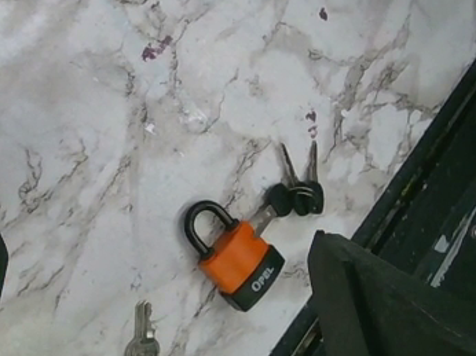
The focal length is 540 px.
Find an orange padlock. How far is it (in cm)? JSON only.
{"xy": [241, 264], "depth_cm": 34.2}
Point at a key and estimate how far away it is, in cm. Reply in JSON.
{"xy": [143, 349], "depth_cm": 33.2}
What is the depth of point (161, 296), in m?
0.340
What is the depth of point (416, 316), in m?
0.087
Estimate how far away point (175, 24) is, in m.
0.347
